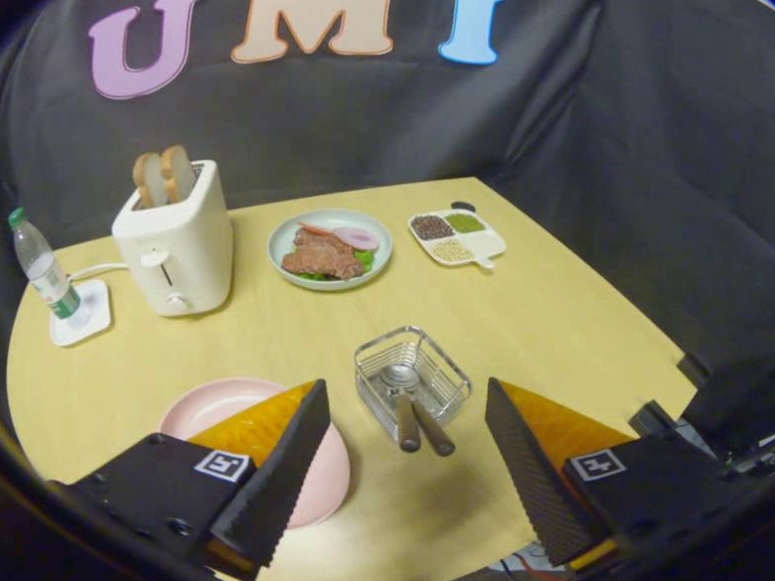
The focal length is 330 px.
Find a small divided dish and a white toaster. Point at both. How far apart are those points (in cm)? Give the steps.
Small divided dish: pixel (457, 237), depth ~ 57.9 cm
White toaster: pixel (178, 246), depth ~ 29.6 cm
Gap in the image plane ~ 34.3 cm
Depth gap = 57.9 - 29.6 = 28.3 cm
Total distance = sqrt(gap in the image plane**2 + depth gap**2) = sqrt(34.3**2 + 28.3**2) = 44.5 cm
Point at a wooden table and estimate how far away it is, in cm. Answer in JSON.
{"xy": [550, 326], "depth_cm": 45.2}
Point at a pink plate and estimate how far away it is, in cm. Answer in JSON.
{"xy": [218, 405], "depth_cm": 26.6}
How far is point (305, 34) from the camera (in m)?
0.48
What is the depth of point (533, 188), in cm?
99.8
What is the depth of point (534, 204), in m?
1.04
